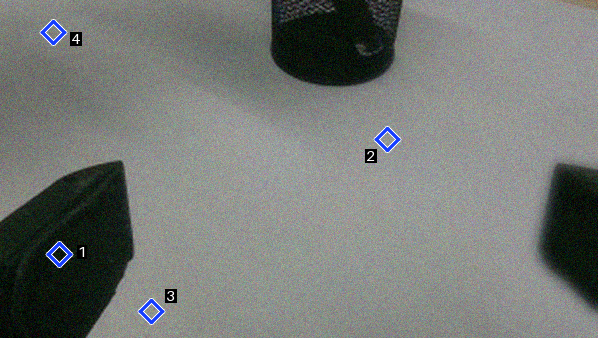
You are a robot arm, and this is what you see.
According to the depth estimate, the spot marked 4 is 0.30 m from the camera.
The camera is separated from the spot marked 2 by 0.23 m.
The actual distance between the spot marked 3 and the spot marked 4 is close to 0.24 m.
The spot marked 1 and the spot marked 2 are 0.19 m apart.
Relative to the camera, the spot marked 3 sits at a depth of 0.17 m.
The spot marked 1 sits 0.06 m from the camera.
